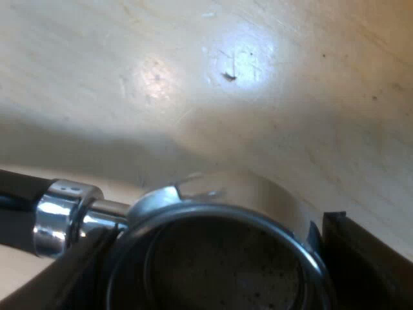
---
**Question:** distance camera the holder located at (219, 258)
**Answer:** 12.1 centimetres

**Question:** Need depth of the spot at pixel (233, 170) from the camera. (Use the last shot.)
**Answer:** 15.0 centimetres

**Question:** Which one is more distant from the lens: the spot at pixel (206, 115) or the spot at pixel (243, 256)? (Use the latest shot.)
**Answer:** the spot at pixel (206, 115)

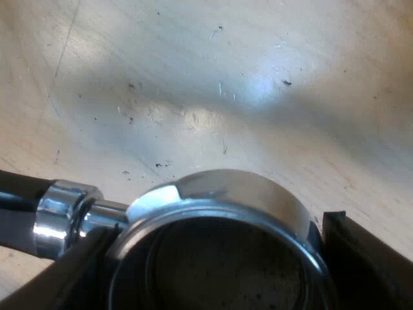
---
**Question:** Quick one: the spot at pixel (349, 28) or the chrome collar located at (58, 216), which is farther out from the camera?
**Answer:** the spot at pixel (349, 28)

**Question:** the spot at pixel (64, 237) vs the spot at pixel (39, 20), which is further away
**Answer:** the spot at pixel (39, 20)

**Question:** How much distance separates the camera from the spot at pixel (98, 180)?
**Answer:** 28.9 centimetres

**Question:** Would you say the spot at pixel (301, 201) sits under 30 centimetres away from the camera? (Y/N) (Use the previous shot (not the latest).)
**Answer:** Y

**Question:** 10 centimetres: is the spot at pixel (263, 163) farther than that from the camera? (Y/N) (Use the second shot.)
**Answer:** Y

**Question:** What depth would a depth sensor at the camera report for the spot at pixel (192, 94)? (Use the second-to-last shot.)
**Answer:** 14.2 centimetres

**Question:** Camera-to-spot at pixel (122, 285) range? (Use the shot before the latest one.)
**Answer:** 10.7 centimetres

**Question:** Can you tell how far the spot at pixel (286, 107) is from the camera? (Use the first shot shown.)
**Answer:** 13.7 centimetres

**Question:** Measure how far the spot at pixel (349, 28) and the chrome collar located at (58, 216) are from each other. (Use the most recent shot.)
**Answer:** 18.1 centimetres

